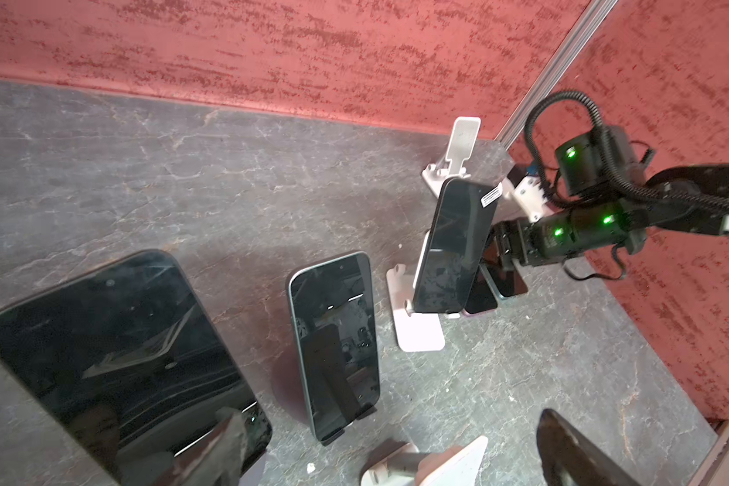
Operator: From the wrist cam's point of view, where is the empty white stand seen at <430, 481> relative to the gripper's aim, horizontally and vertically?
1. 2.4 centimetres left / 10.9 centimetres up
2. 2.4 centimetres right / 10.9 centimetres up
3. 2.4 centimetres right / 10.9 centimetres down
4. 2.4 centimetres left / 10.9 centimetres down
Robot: 3. 2.4 centimetres right / 10.9 centimetres down
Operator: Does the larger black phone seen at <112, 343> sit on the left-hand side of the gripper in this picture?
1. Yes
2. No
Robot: 1. Yes
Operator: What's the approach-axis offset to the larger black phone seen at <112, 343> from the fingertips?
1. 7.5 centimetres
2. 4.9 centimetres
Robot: 2. 4.9 centimetres
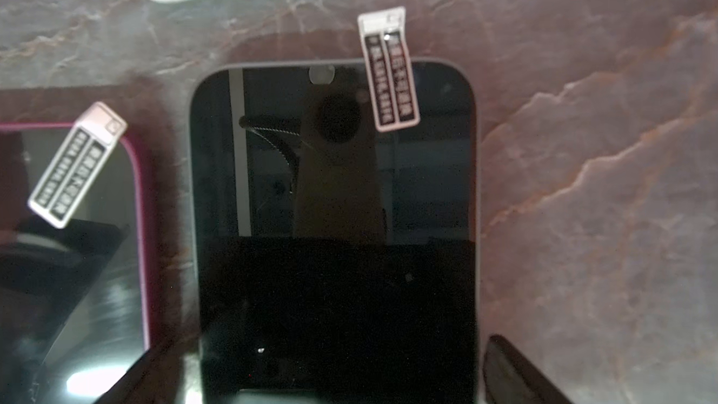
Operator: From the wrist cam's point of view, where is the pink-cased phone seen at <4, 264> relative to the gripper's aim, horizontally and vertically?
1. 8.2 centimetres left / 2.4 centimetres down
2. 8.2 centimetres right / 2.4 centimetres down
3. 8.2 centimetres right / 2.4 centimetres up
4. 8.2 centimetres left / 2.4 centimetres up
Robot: 4. 8.2 centimetres left / 2.4 centimetres up
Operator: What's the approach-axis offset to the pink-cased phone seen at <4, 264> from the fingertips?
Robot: 0.8 centimetres
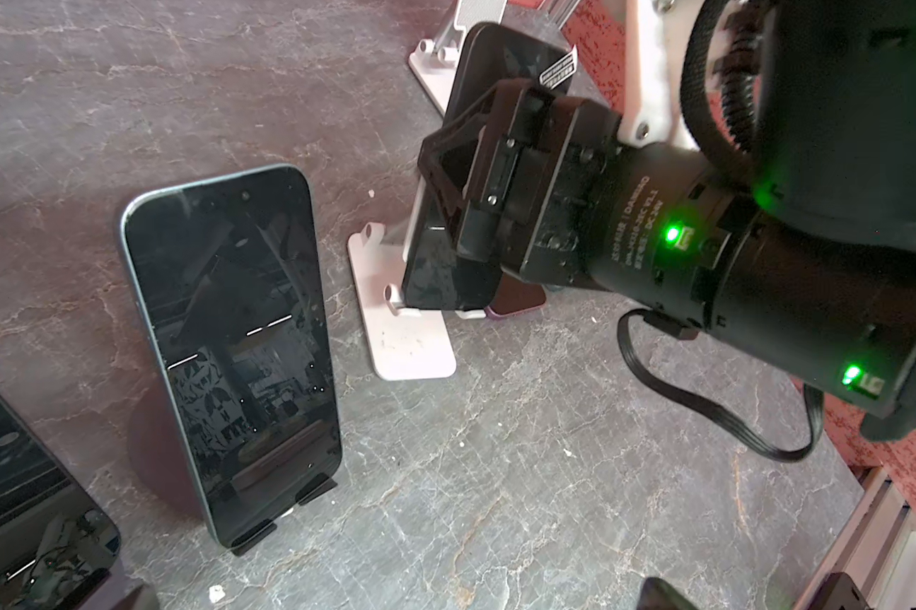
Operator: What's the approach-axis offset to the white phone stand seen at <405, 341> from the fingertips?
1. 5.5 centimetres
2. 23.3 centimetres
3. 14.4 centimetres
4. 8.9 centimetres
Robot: 2. 23.3 centimetres
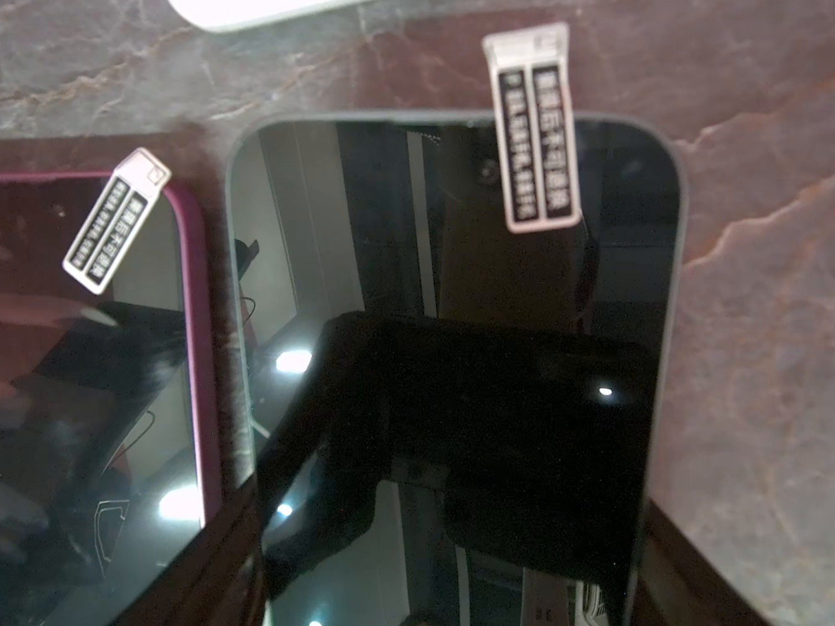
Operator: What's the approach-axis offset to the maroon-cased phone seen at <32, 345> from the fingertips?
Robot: 1.2 centimetres
